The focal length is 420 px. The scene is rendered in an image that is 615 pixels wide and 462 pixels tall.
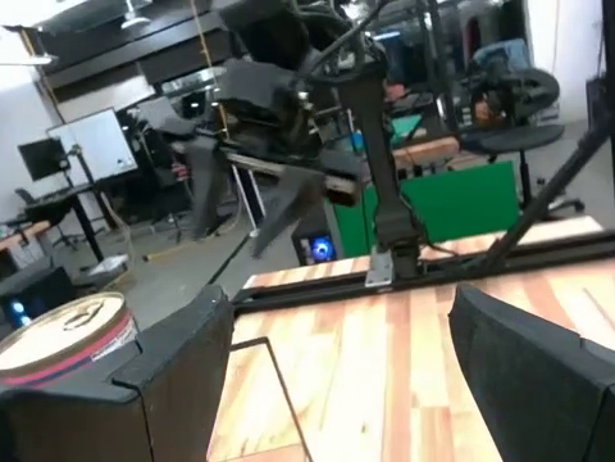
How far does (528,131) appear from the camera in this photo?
2.569 metres

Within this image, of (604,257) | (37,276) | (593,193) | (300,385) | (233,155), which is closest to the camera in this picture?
(233,155)

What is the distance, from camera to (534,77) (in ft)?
8.454

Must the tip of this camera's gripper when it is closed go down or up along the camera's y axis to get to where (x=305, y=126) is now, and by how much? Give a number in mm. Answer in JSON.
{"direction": "up", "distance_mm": 105}

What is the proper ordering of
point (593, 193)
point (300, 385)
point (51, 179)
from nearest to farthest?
point (300, 385)
point (593, 193)
point (51, 179)

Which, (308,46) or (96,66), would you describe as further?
(96,66)

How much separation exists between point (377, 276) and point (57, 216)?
3989 millimetres

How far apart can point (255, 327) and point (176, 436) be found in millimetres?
769

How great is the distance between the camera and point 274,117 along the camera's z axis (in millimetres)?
317

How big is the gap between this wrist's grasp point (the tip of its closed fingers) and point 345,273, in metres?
0.784

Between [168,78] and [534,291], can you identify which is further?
[168,78]

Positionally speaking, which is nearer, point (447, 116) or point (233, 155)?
point (233, 155)

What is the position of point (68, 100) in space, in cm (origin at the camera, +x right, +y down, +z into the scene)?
(-293.6, -159.6, 503.0)

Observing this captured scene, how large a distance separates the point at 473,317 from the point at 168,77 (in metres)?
5.500

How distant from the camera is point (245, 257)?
3782 mm

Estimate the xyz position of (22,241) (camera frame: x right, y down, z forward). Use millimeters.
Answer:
(-2276, 87, 3251)

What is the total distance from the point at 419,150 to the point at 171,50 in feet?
12.975

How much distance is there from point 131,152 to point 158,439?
4.714 metres

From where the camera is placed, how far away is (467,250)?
0.883 metres

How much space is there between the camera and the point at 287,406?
57.9 cm

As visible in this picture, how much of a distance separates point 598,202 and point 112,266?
4285 millimetres

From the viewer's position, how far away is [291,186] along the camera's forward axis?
1.075 feet

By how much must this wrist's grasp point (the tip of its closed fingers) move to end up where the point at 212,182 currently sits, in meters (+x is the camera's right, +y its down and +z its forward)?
(-0.087, -0.059, 0.230)

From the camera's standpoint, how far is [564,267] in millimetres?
703

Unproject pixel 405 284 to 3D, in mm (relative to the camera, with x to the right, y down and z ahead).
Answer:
(185, 101, 786)

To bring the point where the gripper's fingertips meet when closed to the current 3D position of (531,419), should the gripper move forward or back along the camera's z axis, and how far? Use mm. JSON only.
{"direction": "back", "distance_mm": 36}

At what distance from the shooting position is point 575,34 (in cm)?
392.2
